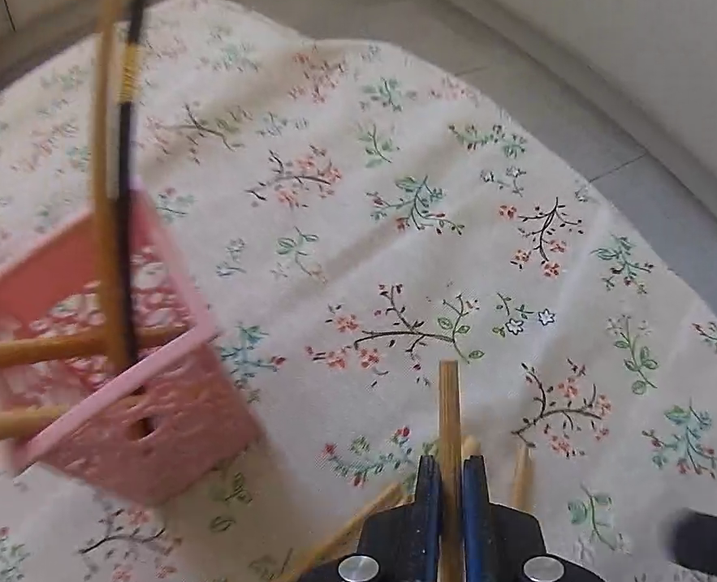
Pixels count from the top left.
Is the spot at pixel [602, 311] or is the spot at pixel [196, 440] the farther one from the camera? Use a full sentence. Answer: Of the spot at pixel [602, 311] and the spot at pixel [196, 440], the more distant from the viewpoint is the spot at pixel [602, 311].
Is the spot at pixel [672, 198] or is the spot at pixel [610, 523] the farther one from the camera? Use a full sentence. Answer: Of the spot at pixel [672, 198] and the spot at pixel [610, 523], the more distant from the viewpoint is the spot at pixel [672, 198].
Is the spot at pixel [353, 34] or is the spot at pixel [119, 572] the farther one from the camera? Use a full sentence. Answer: Of the spot at pixel [353, 34] and the spot at pixel [119, 572], the more distant from the viewpoint is the spot at pixel [353, 34].
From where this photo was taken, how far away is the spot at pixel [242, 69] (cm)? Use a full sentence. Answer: The picture puts the spot at pixel [242, 69] at a depth of 34.0 centimetres.
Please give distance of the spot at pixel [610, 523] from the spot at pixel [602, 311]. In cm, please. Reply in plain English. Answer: Straight-line distance, the spot at pixel [610, 523] to the spot at pixel [602, 311]: 11.4 centimetres.
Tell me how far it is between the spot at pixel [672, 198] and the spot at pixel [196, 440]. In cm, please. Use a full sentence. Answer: Measured in 3D, the distance from the spot at pixel [672, 198] to the spot at pixel [196, 440] is 76.2 centimetres.
